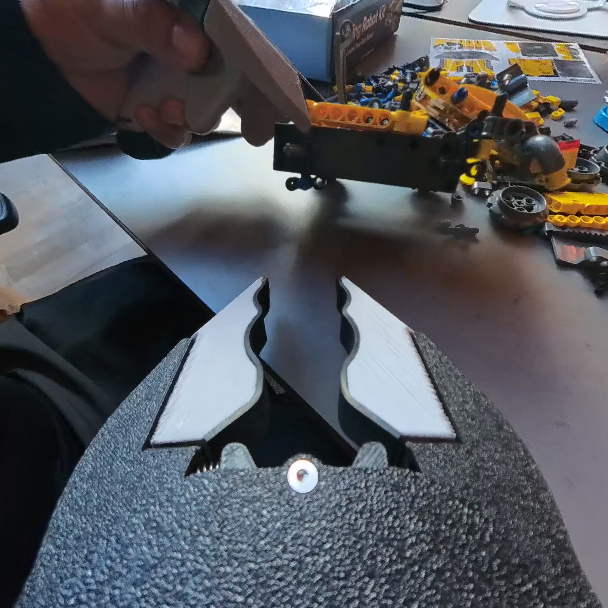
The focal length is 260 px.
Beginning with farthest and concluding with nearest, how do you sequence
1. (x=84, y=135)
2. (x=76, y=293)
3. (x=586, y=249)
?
(x=76, y=293) > (x=84, y=135) > (x=586, y=249)

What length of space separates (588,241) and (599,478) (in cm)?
15.4

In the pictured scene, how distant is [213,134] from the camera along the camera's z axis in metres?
0.285

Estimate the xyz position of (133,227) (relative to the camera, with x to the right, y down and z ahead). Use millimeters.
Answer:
(-139, -62, 216)

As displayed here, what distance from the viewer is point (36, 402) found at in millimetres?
203

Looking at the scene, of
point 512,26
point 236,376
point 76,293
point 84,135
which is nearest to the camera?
point 236,376

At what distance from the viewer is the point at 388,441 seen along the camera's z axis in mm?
64

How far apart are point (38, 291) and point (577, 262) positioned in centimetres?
149.5

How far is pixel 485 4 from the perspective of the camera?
0.462 metres

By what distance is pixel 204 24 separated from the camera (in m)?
0.123

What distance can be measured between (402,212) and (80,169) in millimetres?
307

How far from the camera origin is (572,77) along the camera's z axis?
0.317m

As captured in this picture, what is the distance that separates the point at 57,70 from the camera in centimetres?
16.3

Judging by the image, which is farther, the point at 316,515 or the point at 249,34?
the point at 249,34

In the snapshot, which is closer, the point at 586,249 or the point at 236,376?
the point at 236,376

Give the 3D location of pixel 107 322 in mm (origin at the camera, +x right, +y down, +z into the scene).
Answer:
(-204, 20, 275)

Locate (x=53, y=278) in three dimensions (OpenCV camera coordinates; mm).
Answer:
(-1006, -100, 1069)

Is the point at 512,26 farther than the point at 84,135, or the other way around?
the point at 512,26

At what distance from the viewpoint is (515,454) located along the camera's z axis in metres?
0.059

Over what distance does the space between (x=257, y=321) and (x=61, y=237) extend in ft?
5.100

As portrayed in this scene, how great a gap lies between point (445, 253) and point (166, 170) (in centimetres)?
25.8

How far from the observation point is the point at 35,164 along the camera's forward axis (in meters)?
1.541

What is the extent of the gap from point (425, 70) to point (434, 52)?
8.6 centimetres
